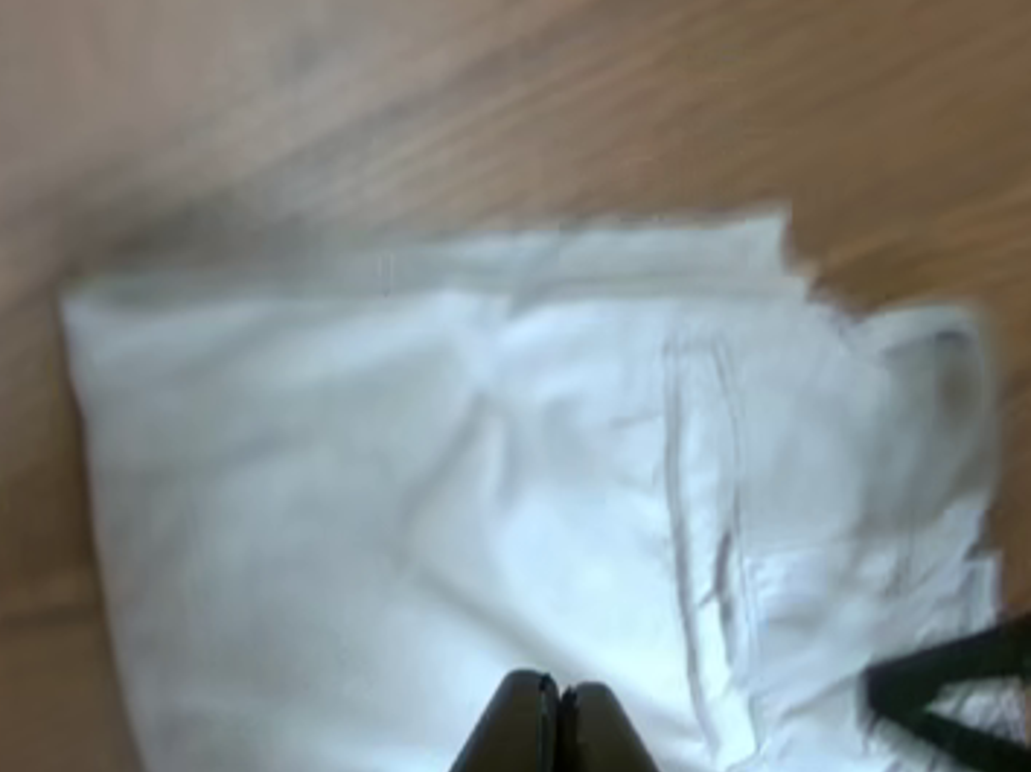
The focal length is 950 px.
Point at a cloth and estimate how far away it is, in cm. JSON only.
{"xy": [484, 455], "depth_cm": 31.4}
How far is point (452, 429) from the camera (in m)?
0.31
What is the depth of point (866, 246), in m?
0.36
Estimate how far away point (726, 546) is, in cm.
34.6
